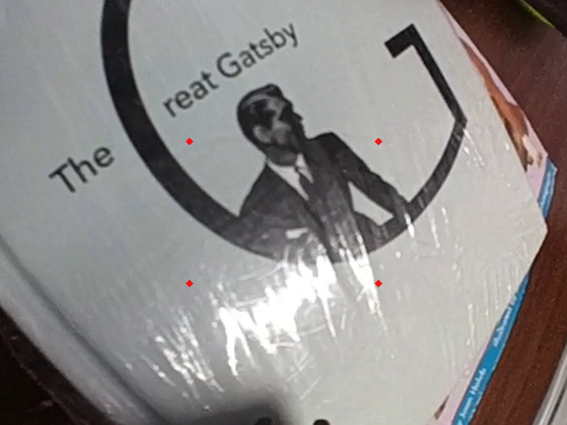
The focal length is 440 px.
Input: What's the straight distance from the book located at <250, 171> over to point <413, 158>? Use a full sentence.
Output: distance from the book located at <250, 171> to point <413, 158> is roughly 5.2 cm
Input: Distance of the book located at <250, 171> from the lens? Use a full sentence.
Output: The range from the camera to the book located at <250, 171> is 9.5 cm.
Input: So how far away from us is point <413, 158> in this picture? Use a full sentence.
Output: Measured from the camera, point <413, 158> is 12.2 cm away.
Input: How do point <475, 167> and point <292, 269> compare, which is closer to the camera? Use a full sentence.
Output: Checking point <475, 167> against point <292, 269>, the one with less depth is point <292, 269>.
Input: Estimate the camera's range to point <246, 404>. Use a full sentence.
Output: Point <246, 404> appears at a camera distance of 8.9 cm.
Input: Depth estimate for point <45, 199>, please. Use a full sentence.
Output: Point <45, 199> lies at roughly 7.4 cm from the camera.
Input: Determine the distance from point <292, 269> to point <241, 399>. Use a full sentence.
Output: distance from point <292, 269> to point <241, 399> is roughly 3.1 cm
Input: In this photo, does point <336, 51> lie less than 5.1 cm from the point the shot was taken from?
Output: no
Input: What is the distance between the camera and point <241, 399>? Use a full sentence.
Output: Point <241, 399> sits 8.9 cm from the camera.
